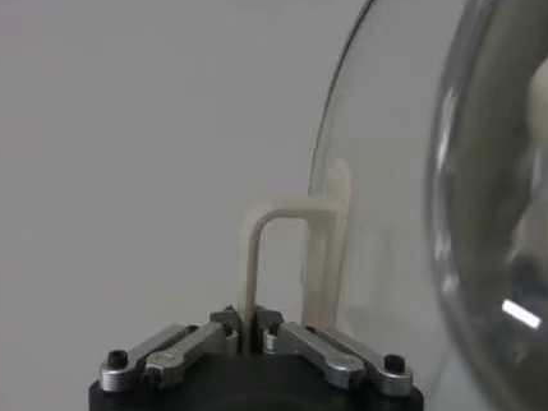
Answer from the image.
Relative to the camera, the surface at (78, 83) sits at a depth of 16.1 in.
Looking through the camera, the surface at (35, 397) is about 20.7 in away.
The distance from the camera to the surface at (31, 304) is 19.3 in.
The surface at (83, 170) appears at a camera distance of 17.3 in.
The surface at (50, 54) lies at a distance from the surface at (31, 304) of about 11.8 in.
Judging by eye, the surface at (256, 192) is 18.5 in from the camera.
The surface at (256, 192) and the surface at (35, 397) are 16.1 in apart.
